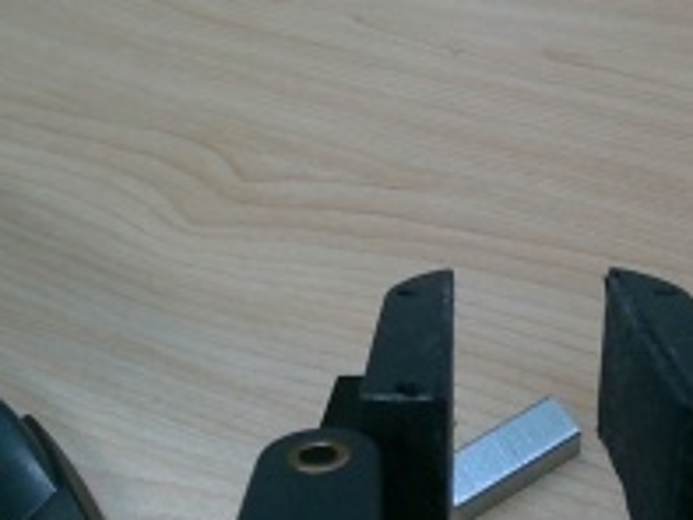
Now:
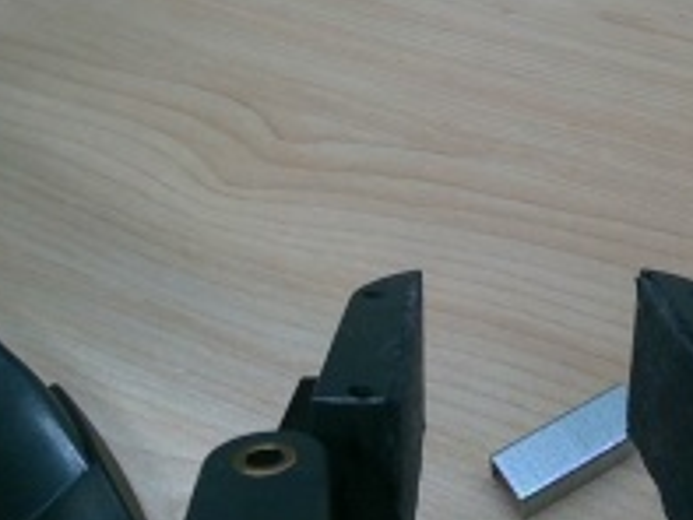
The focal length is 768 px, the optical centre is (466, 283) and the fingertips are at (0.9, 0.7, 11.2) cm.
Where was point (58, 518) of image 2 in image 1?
out of view
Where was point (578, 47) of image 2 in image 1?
[523, 84]
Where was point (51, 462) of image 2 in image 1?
[22, 486]
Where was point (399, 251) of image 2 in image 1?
[352, 281]
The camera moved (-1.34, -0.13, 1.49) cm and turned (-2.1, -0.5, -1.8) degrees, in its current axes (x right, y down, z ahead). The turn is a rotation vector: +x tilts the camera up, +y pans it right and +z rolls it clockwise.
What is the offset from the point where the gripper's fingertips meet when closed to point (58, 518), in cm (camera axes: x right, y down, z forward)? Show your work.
Same point in image 1: out of view, so can't triangulate
Depth ≈ 15.5 cm
Right of the camera = (x − centre x) × depth / focal length = (58 − 466) × 15.5 / 768 = -8.2 cm
Down from the camera = (y − centre y) × depth / focal length = (518 − 283) × 15.5 / 768 = 4.7 cm
From the fingertips = (right, down, depth) − fingertips = (-8.2, 4.7, 15.5) − (0.9, 0.7, 11.2) = (-9.1, 4.0, 4.3) cm
Between the fingers? no
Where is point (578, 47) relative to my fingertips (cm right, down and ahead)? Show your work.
Same point in image 1: (523, 84)
Lens distortion: small
Corrected for the turn = (523, 84) rotated by (2.1, 0.5, 1.8) degrees = (537, 56)
Parallax in x = 537 − 578 = -41 px
Pixels from centre = 537 − 466 = 71 px
Depth = (focal length × move right − pixels from centre × move ahead) / parallax = (768 × (-1.34) − 71 × 1.49) / (-41) = (-1029.12 − 105.79) / (-41) = -1134.91 / (-41) = 27.7 cm
Right of the camera = (x − centre x) × depth / focal length = (578 − 466) × 27.7 / 768 = 4.0 cm
Down from the camera = (y − centre y) × depth / focal length = (47 − 283) × 27.7 / 768 = -8.5 cm
From the fingertips = (right, down, depth) − fingertips = (4.0, -8.5, 27.7) − (0.9, 0.7, 11.2) = (3.1, -9.2, 16.5) cm
Between the fingers? no
